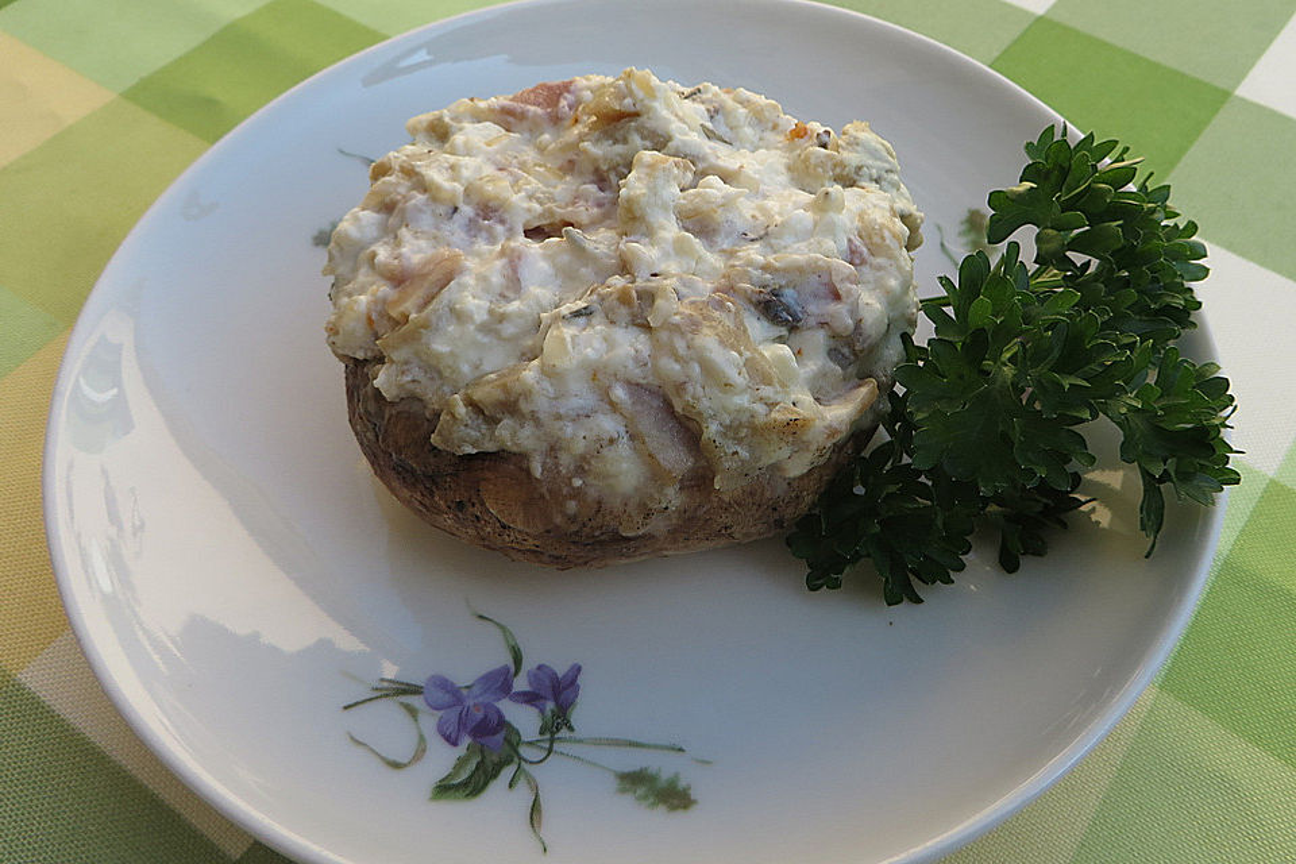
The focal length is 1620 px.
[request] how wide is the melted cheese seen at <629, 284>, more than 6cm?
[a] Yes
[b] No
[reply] a
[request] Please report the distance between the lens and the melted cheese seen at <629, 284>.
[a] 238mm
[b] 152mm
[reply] a
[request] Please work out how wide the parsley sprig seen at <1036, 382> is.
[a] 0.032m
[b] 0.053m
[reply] b
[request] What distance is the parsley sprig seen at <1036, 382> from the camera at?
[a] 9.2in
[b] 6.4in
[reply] a
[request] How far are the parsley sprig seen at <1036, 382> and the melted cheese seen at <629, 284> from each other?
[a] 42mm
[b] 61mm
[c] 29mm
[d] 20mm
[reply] b
